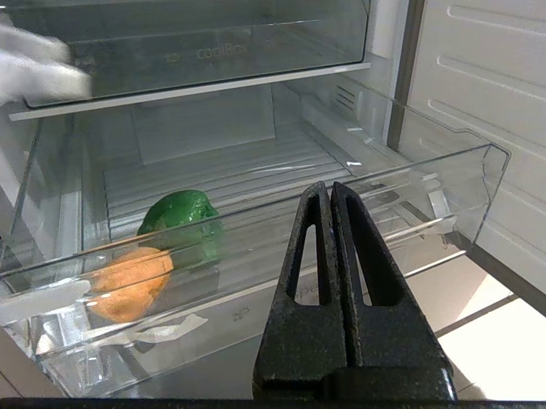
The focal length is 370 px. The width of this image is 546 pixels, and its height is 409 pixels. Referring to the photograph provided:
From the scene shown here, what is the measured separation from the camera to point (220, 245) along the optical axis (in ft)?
0.842

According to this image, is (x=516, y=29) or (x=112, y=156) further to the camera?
(x=112, y=156)

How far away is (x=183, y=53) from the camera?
413 millimetres

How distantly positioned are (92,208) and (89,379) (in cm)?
22.9

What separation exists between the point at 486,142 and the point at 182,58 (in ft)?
1.114

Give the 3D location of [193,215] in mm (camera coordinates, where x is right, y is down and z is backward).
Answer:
(-75, 10, -352)

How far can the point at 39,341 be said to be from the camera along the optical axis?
0.779 ft

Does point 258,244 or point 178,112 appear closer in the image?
point 258,244

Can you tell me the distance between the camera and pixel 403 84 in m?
0.445

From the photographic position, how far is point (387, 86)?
1.515 ft

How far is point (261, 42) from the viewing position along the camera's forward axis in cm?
43.4

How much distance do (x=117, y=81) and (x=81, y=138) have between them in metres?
0.171

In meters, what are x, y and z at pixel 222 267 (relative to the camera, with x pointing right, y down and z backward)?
(-0.037, 0.046, -0.269)

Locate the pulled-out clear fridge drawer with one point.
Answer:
[444, 170]

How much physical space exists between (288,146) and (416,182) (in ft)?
0.980

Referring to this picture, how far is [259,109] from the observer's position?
587 millimetres

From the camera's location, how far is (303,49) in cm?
45.2

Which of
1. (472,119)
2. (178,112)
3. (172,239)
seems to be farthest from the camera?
(178,112)
